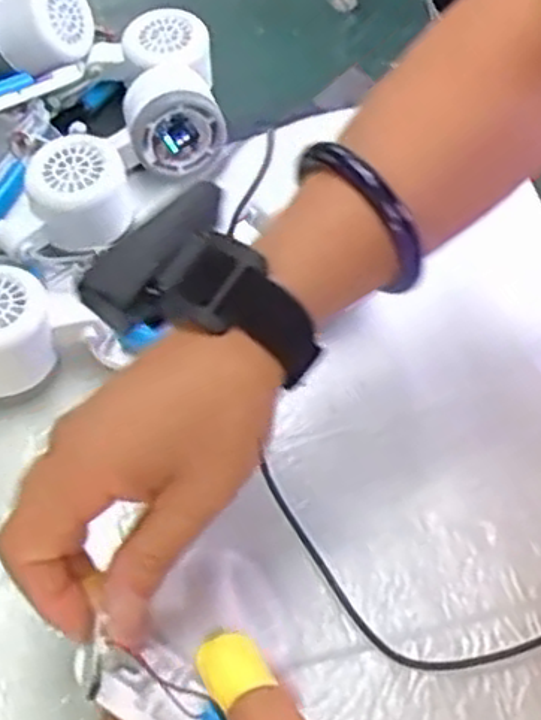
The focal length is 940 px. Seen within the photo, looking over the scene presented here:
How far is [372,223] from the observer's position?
1.182ft

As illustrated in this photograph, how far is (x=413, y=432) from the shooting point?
49.6 cm

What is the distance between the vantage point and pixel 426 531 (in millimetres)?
480

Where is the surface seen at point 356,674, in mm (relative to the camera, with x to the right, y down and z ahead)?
(38, 141, 444)

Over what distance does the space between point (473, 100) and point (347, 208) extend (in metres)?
0.063

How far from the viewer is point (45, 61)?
604 mm

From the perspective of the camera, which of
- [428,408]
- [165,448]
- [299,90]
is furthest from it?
[299,90]

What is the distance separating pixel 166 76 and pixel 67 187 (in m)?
0.116

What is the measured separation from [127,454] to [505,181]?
0.188 m

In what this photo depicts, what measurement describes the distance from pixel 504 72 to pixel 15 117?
1.155 feet

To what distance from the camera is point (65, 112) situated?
0.622 meters

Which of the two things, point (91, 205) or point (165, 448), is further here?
point (91, 205)

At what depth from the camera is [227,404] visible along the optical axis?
33.8cm

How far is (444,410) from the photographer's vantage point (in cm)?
50.0

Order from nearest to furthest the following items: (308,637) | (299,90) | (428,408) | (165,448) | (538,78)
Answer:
(165,448) → (538,78) → (308,637) → (428,408) → (299,90)

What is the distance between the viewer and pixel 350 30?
2.212ft

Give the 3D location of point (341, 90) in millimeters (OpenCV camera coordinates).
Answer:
(49, -186, 639)

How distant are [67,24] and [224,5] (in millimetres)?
148

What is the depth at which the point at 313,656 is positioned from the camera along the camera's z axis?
448 mm

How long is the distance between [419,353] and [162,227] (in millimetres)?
191

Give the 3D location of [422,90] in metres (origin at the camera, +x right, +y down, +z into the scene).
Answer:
(0.057, -0.101, 0.350)

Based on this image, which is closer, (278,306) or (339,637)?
(278,306)
